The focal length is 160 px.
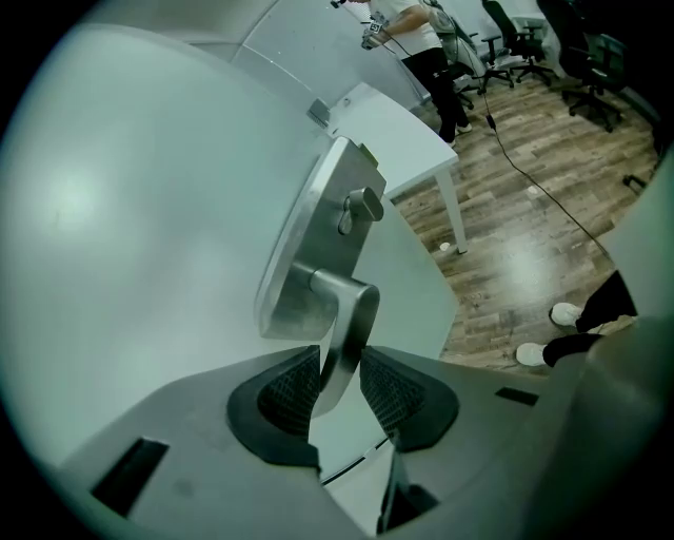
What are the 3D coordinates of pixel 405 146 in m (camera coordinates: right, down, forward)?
(0.236, -0.437, 0.457)

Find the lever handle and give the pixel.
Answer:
[347, 315]

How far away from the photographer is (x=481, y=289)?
73.0 centimetres

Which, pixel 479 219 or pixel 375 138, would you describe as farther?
pixel 479 219

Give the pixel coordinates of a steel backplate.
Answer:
(306, 264)

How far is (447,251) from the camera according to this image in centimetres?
93.7

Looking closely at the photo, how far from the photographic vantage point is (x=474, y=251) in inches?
31.92

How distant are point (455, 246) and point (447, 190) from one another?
569 mm

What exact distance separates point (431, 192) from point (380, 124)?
0.762m

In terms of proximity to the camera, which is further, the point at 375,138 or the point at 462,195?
the point at 462,195

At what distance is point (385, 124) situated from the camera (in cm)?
59.2

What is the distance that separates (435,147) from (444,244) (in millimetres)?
751

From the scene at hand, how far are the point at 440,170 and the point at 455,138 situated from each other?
144.4 cm

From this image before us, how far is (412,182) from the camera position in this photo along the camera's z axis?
413 mm

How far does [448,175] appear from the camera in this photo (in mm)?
430

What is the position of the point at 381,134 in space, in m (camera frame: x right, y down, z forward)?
(0.193, -0.616, 0.586)

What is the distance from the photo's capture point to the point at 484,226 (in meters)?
0.790

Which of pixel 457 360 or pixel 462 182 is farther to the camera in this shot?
pixel 462 182

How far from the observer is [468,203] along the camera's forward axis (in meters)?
0.900
